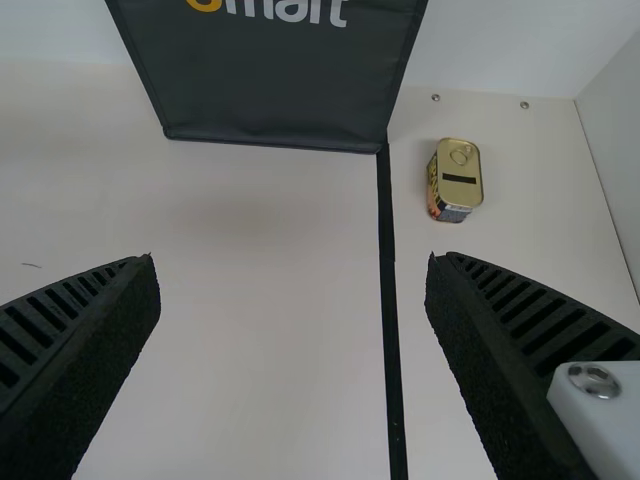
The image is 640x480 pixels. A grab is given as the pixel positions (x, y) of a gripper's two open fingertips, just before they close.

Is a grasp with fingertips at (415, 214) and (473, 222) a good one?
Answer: No

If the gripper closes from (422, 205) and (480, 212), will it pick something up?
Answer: Yes

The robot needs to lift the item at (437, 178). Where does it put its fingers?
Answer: [[418, 198], [483, 208]]

